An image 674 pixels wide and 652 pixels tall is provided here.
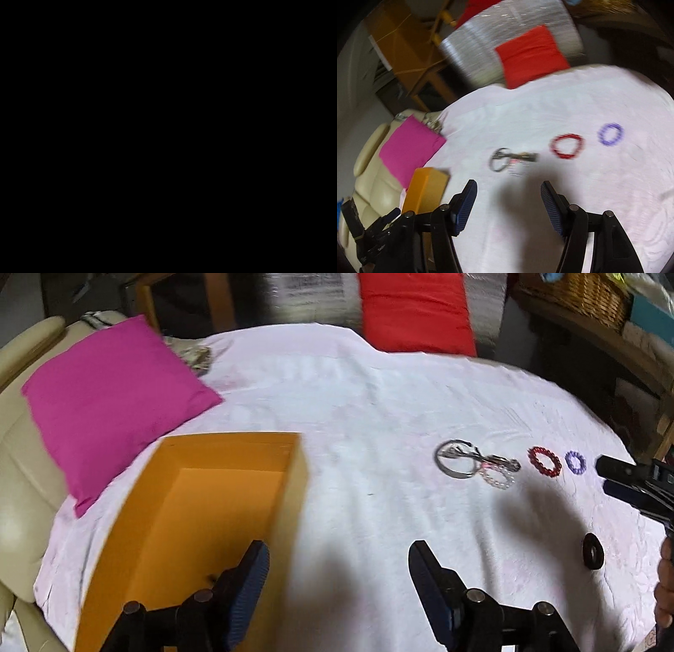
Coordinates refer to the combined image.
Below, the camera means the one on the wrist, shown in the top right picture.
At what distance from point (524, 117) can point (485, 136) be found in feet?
0.476

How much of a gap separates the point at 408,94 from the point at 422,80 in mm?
283

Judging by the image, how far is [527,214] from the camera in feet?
0.629

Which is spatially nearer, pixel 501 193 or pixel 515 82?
pixel 501 193

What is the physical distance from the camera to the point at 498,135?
38.3 centimetres

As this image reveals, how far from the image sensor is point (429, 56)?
730 mm

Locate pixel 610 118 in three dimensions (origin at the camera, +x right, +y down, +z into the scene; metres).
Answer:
(0.228, -0.066, 0.215)

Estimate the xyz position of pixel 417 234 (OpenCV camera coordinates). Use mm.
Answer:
(-56, 54, 52)

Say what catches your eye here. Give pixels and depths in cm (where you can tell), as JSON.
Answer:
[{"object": "clasp", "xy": [503, 158], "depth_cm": 30.7}, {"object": "red bead bracelet", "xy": [566, 146]}]

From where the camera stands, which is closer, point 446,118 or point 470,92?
point 446,118

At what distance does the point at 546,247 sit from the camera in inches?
5.54

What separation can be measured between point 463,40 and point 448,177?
99.6cm

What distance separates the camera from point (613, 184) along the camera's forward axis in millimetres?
145

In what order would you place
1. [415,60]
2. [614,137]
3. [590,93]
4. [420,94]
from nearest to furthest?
[614,137] → [590,93] → [415,60] → [420,94]

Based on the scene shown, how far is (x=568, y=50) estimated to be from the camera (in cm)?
64.3

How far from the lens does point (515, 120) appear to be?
39.3 centimetres

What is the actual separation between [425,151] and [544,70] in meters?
0.794

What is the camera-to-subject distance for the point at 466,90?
1.047 meters
